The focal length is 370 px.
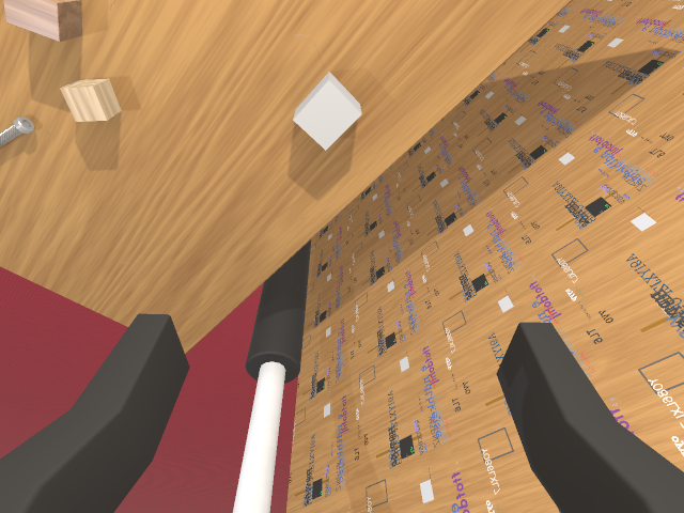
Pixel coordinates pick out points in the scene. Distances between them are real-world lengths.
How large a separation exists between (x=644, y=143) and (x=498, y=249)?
22.1 centimetres

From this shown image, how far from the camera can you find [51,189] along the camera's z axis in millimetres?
434

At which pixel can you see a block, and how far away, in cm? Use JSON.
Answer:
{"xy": [327, 111], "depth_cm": 35.1}

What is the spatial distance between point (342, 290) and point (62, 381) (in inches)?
77.46

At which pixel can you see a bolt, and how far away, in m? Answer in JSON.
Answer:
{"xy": [16, 129], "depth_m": 0.380}

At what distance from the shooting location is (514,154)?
2.185 feet

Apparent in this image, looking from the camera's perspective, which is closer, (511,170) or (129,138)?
(129,138)

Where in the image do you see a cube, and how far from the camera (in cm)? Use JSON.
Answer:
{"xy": [91, 99], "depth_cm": 34.6}

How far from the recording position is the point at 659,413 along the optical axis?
0.324 meters

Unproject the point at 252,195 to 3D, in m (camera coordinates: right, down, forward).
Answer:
(-0.105, -0.072, 0.442)

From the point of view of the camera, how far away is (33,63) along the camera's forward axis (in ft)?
1.160

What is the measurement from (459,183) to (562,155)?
0.199 metres

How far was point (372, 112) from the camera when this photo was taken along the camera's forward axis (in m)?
0.386

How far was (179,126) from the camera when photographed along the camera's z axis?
1.286 feet

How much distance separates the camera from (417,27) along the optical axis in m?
0.341

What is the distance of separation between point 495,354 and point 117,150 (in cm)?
50.3

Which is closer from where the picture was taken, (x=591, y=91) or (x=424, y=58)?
(x=424, y=58)

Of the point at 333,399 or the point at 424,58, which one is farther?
the point at 333,399

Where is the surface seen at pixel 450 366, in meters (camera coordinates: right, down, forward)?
(0.149, 0.150, 0.515)

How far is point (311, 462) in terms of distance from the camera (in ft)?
2.016
